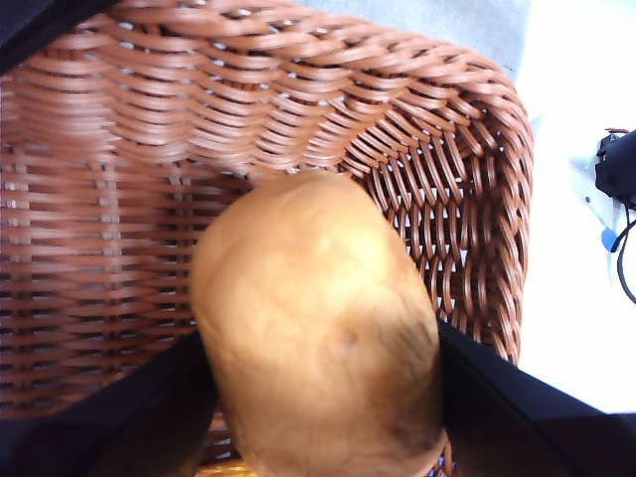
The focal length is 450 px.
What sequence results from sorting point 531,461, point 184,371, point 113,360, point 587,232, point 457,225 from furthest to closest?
1. point 587,232
2. point 457,225
3. point 113,360
4. point 184,371
5. point 531,461

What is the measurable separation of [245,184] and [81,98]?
0.070 m

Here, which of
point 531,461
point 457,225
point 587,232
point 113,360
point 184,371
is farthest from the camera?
point 587,232

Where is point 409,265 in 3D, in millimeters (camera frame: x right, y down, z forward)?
(20, 6, 106)

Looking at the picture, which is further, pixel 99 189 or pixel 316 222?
pixel 99 189

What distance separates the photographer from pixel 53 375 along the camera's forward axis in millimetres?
160

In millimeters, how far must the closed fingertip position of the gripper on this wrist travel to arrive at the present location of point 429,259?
84

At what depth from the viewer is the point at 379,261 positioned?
9.5 cm

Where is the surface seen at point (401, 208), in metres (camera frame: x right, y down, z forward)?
(0.035, -0.014, 0.209)

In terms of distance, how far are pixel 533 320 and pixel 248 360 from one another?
0.282 m

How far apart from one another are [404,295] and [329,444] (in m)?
0.035

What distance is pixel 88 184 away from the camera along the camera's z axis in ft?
0.554

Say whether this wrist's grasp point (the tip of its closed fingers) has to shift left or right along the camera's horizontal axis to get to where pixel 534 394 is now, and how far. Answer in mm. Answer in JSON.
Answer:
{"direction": "right", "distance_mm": 40}

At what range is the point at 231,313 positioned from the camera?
0.091 meters

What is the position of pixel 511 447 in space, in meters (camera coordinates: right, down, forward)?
(0.037, 0.041, 0.089)

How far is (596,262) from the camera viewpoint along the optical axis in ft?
1.163

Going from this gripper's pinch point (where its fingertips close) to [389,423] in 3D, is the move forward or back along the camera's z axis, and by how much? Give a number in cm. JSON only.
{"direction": "back", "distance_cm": 3.7}

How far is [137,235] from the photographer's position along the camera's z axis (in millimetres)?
175

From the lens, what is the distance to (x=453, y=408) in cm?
11.4

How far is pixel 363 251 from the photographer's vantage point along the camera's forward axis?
0.094m

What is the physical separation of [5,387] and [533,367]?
0.299 meters

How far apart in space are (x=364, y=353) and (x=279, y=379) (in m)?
0.018

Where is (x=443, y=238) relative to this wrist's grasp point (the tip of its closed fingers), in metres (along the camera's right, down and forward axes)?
(0.051, -0.027, 0.061)

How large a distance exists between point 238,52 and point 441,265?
11.9 centimetres

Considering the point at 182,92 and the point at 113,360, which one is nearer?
the point at 182,92

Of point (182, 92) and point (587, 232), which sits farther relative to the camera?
point (587, 232)

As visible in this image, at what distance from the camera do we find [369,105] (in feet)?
0.559
